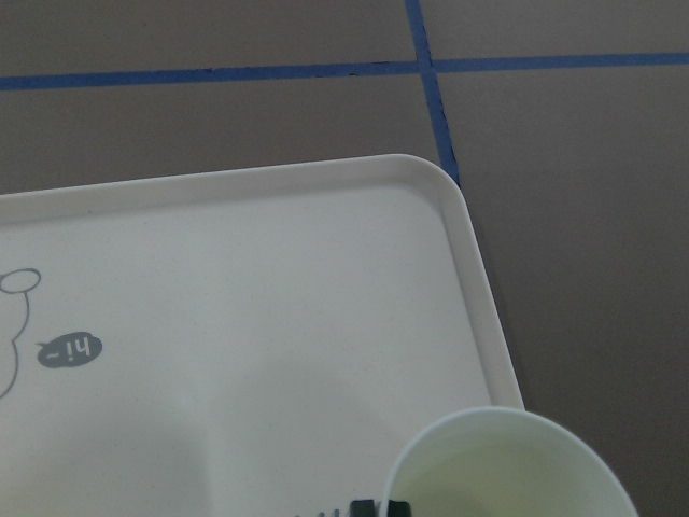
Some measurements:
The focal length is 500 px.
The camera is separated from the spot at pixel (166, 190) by 264 mm.
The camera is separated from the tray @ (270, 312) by 249 mm.
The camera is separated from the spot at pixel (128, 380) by 231 mm.
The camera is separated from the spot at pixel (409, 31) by 325 mm.
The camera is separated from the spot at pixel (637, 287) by 273 mm.
